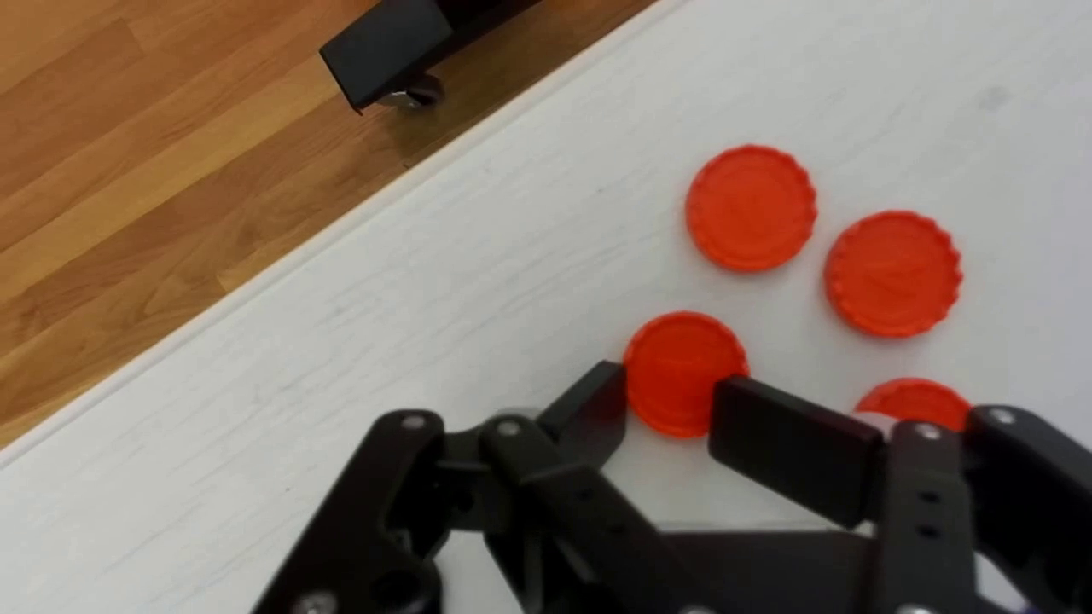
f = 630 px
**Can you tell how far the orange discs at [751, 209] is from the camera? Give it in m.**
0.155m

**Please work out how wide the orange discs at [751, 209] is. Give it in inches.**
1.3in

